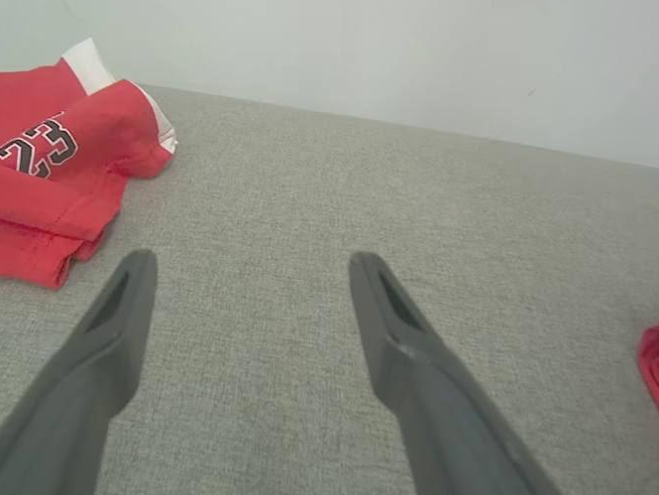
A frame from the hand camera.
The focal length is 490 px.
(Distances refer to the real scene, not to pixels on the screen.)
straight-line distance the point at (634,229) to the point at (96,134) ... 34 cm.
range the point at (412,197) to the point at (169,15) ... 42 cm.
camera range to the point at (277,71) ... 60 cm.
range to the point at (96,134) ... 24 cm.
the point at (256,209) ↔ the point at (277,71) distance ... 38 cm.
